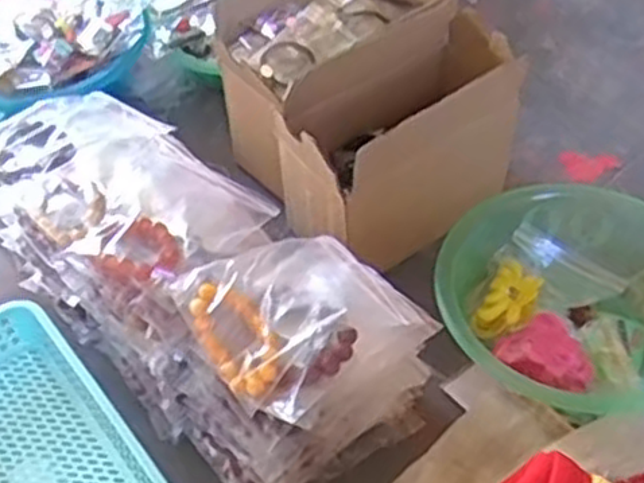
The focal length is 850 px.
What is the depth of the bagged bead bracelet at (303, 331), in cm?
63.3
